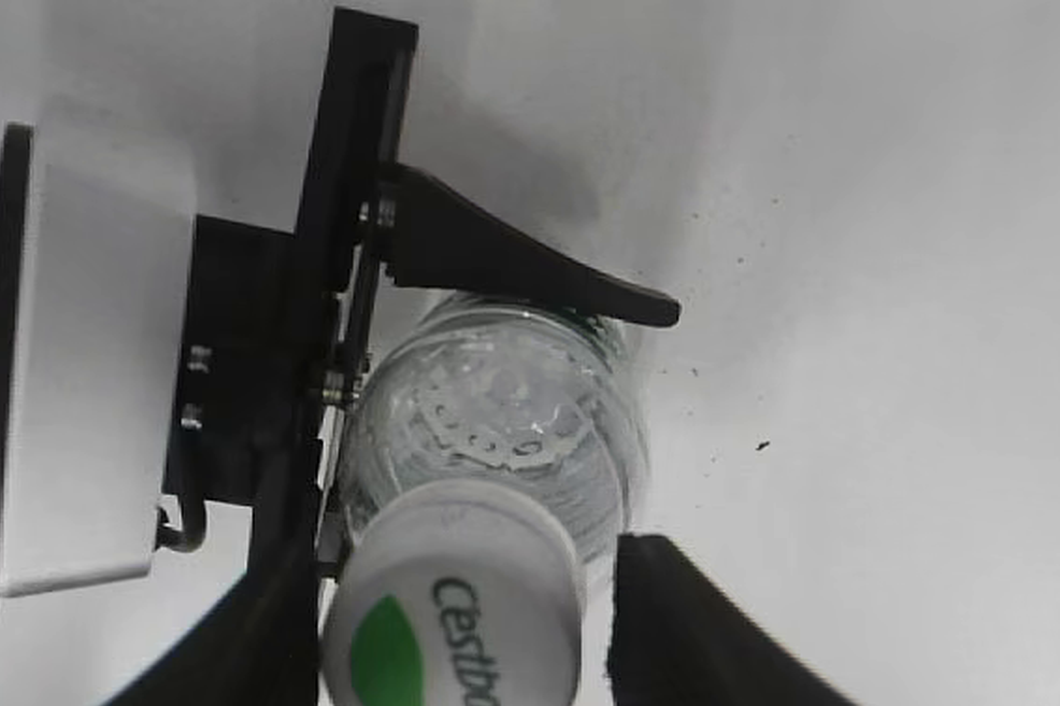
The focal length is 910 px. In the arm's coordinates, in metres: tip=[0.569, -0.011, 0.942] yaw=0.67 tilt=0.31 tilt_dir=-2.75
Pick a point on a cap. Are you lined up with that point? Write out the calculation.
Cap: at (455, 645)
Where the gripper would land: (467, 605)
Error right in the picture: about 0.002 m
Error up in the picture: about 0.003 m
Picture right, in the arm's axes = (cos(yaw), sin(yaw)) = (cos(0.67), sin(0.67)) = (0.784, 0.621)
Picture up, in the arm's axes = (-sin(yaw), cos(yaw)) = (-0.621, 0.784)
Move = error right * picture right + error up * picture up = 0.002 * (0.784, 0.621) + 0.003 * (-0.621, 0.784) = (0.000, 0.004) m
New position = tip + move = (0.569, -0.011) + (0.000, 0.004) = (0.569, -0.007) m
Length of the move = sqrt(0.000^2 + 0.004^2) = 0.004 m
Lined up (within 0.02 m)? 0.004 < 0.02, so yes
